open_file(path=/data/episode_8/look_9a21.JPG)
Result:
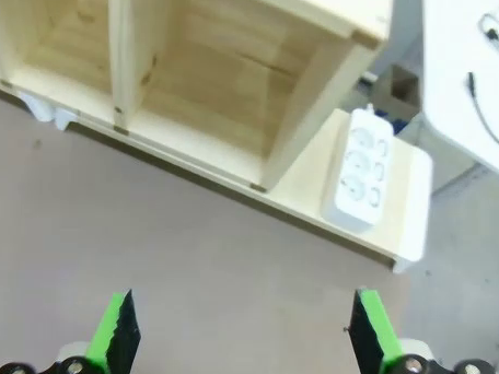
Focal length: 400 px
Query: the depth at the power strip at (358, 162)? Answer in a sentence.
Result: The power strip at (358, 162) sits about 20.7 inches away.
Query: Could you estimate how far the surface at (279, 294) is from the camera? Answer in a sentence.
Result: The camera is 20.4 inches from the surface at (279, 294).
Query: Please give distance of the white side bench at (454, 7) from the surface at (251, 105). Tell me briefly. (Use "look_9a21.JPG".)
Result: approx 36.4 inches
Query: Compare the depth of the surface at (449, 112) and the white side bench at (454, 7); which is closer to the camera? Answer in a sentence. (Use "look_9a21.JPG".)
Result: The surface at (449, 112) is in front.
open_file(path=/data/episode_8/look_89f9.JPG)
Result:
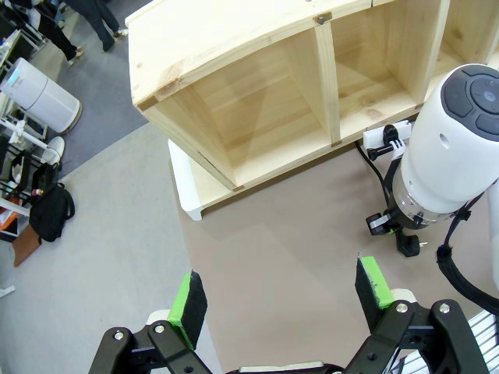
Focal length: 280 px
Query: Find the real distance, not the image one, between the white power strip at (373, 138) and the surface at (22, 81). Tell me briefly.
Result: roughly 94.1 inches
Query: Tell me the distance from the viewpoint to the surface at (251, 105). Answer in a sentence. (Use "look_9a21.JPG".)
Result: That's 21.2 inches.
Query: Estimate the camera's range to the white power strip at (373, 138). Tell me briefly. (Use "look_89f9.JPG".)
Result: 14.3 inches, roughly.
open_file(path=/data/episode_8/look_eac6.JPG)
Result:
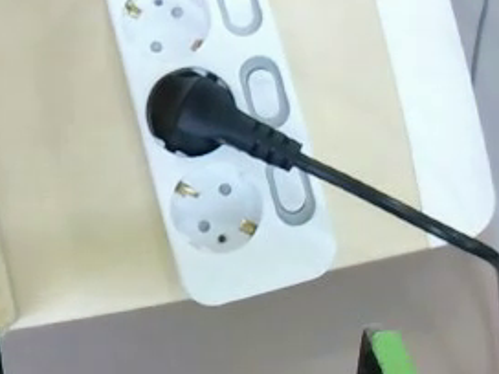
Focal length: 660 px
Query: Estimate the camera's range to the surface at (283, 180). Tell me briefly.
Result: Estimated at 11.2 inches.
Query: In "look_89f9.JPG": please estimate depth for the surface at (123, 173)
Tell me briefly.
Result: Looks like 67.6 inches.
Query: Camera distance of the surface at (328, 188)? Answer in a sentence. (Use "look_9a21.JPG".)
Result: It's 20.8 inches away.
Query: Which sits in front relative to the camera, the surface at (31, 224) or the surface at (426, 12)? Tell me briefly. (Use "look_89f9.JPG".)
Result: Going with the surface at (426, 12).
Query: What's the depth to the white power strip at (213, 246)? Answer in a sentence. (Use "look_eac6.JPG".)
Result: The camera is 11.0 inches from the white power strip at (213, 246).
